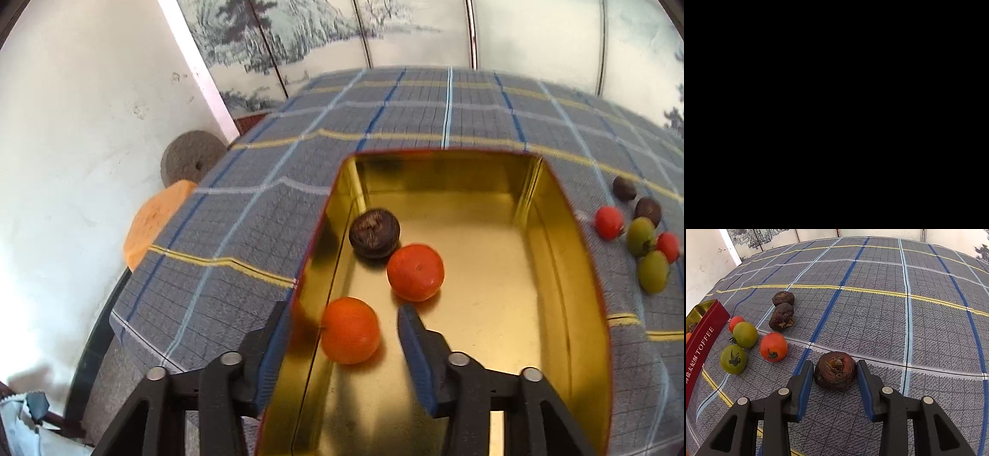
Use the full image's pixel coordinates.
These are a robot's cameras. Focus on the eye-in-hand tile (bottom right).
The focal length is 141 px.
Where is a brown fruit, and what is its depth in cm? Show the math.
Position in the image: (835, 370)
Edge pixels: (831, 390), (839, 351)
Apparent size = √((839 − 831)² + (390 − 351)²) = 40 px
Real size ≈ 3.3 cm
Distance from the camera = focal length × real size ÷ apparent size = 141 × 3.3 ÷ 40 = 11.6 cm
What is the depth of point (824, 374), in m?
0.106
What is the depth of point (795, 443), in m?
0.089
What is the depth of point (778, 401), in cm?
6.5
